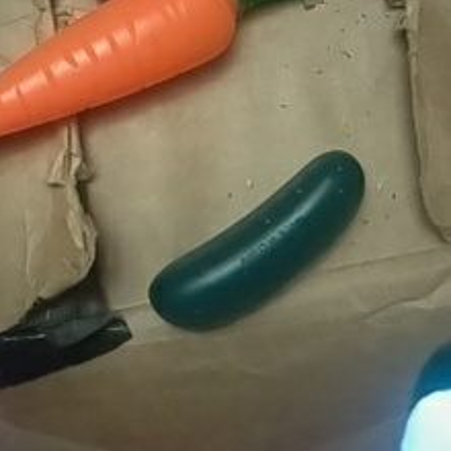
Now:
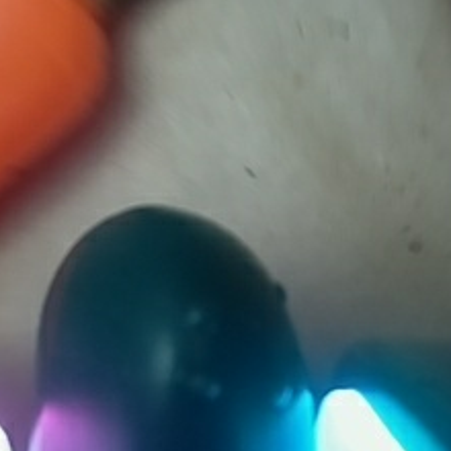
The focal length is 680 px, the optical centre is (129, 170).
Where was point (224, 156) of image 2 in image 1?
[274, 95]
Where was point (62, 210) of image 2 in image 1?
[193, 96]
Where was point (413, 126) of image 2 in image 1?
[363, 109]
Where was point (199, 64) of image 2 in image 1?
[277, 50]
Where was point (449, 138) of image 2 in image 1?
[378, 120]
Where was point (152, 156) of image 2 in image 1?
[242, 85]
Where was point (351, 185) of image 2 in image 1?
[327, 127]
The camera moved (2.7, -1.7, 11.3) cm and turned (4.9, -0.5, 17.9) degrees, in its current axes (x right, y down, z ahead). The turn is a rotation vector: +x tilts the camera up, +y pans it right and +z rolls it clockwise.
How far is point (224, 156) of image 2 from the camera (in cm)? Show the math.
Same point in image 1: (274, 95)
Lens distortion: small
Corrected for the turn = (274, 95) rotated by (-4.9, 0.5, -17.9) degrees = (258, 111)
Shift in y = 111 - 156 = -45 px
Pixels from centre = 111 - 170 = -59 px
Depth = (focal length × move down - pixels from centre × move ahead) / shift = (680 × (-1.7) - (-59) × 11.3) / (-45) = (-1156 - (-666.7)) / (-45) = -489.3 / (-45) = 10.9 cm
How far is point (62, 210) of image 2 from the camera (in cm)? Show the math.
Same point in image 1: (193, 96)
Lens distortion: small
Corrected for the turn = (193, 96) rotated by (-4.9, 0.5, -17.9) degrees = (182, 137)
Shift in x = 182 - 62 = 120 px
Pixels from centre = 182 - 129 = 53 px
Depth = (focal length × move right - pixels from centre × move ahead) / shift = (680 × 2.7 - 53 × 11.3) / 120 = (1836 - 598.9) / 120 = 1237.1 / 120 = 10.3 cm
